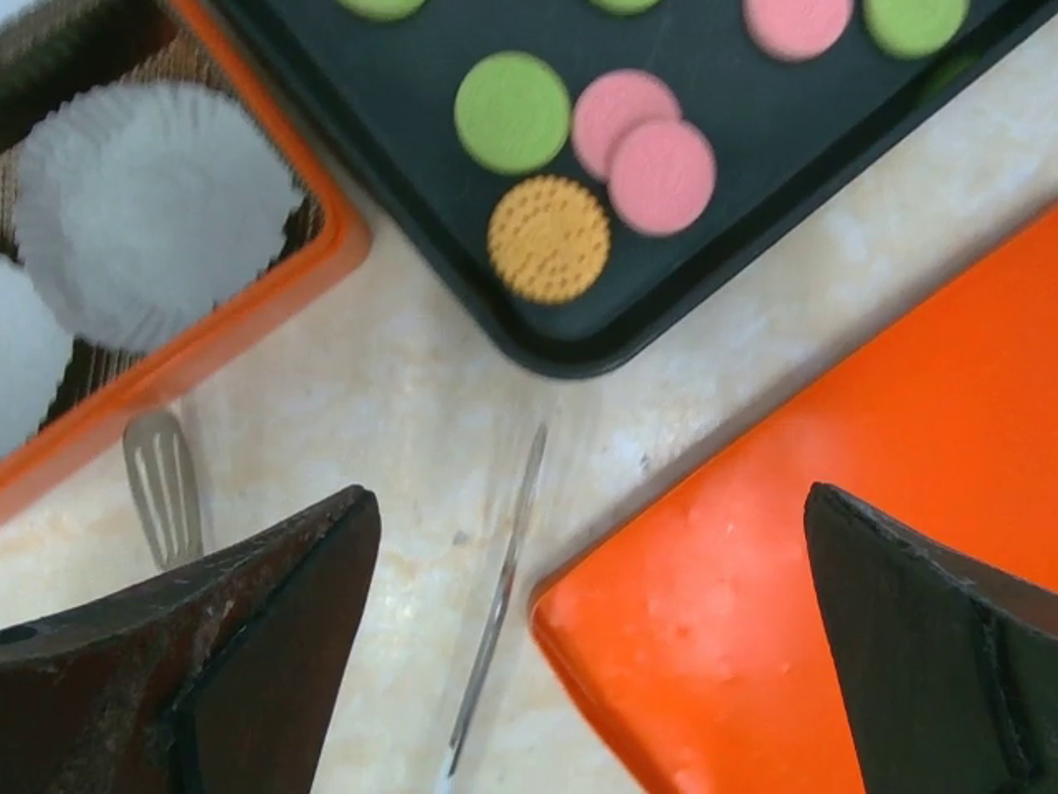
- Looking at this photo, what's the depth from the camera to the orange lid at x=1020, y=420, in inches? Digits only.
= 13.2
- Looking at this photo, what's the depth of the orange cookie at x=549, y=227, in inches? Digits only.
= 11.2
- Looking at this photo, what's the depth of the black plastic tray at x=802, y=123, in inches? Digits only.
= 12.1
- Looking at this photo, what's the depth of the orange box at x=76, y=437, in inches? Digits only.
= 9.1
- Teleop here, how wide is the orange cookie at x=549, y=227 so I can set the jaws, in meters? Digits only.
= 0.049
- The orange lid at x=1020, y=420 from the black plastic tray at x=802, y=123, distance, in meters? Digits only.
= 0.173
